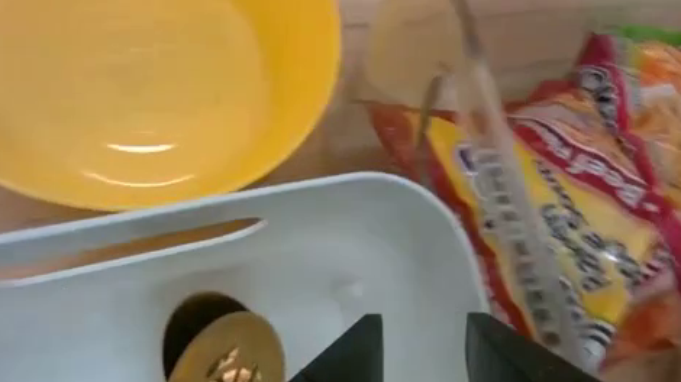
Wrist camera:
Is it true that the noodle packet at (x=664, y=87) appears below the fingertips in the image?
No.
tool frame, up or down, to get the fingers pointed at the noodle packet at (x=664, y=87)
Up.
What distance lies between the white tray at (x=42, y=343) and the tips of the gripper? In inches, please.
4.5 inches.
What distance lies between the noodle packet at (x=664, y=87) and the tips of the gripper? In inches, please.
7.1 inches.
